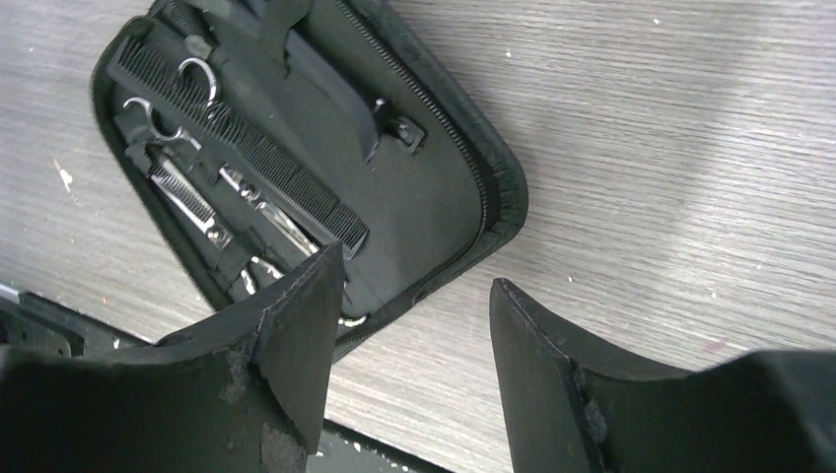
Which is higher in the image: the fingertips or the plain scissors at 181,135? the plain scissors at 181,135
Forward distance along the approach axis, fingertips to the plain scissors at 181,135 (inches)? 4.4 in
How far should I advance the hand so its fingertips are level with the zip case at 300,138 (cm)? 9.1 cm
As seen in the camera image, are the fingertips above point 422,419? yes
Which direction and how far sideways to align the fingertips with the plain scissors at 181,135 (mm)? 131 mm left
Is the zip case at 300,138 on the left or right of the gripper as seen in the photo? left
